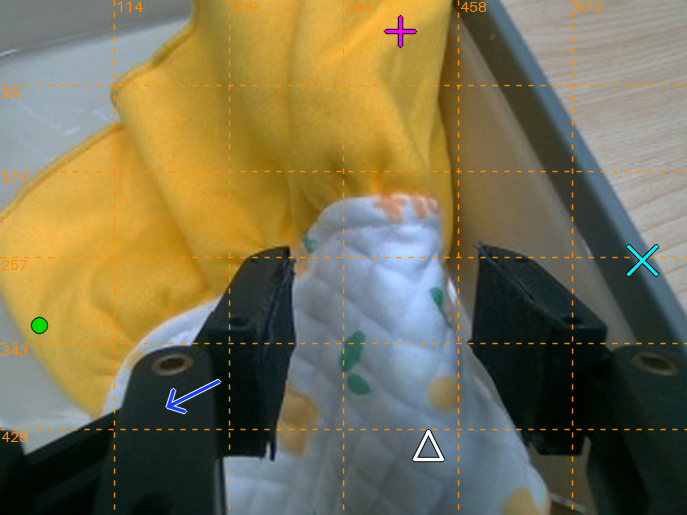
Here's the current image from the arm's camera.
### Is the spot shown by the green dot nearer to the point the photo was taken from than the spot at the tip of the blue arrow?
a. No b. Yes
a.

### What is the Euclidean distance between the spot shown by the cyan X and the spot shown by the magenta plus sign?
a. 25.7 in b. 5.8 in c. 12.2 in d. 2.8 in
d.

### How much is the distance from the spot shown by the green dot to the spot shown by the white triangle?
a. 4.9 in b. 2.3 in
a.

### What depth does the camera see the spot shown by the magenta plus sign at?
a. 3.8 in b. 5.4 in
a.

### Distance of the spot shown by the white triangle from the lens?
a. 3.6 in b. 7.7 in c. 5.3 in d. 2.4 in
a.

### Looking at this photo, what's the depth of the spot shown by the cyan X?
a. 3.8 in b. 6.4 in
a.

